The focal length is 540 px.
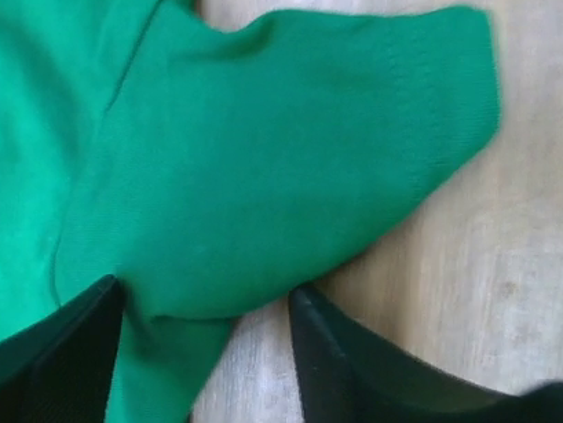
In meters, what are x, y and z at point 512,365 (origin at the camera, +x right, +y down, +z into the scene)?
(0.060, 0.040, 0.146)

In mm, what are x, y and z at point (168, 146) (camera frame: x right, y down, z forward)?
(-31, -17, 144)

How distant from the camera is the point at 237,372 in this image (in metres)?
0.16

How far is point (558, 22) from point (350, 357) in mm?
95

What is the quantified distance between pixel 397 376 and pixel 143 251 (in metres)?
0.09

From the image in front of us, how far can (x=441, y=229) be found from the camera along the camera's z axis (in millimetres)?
144

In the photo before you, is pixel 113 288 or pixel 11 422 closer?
pixel 11 422

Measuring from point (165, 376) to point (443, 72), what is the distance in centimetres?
11.1

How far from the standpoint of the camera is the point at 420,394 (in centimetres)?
7.2

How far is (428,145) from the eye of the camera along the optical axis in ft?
0.43

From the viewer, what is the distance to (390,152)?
0.13m

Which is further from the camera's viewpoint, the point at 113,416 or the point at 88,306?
the point at 113,416

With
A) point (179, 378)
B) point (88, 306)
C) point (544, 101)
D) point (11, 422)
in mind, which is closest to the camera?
point (11, 422)

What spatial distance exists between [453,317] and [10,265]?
135 mm

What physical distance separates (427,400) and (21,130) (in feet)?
0.45

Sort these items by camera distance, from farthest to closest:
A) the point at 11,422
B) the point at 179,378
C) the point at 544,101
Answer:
the point at 179,378
the point at 544,101
the point at 11,422

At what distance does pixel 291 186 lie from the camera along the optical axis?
0.451 ft

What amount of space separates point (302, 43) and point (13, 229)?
0.11 m

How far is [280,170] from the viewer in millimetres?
138

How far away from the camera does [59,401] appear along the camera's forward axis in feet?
0.28

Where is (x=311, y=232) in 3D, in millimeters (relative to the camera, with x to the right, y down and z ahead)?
(7, 5, 137)

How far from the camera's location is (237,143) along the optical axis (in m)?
0.14

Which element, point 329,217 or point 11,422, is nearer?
point 11,422
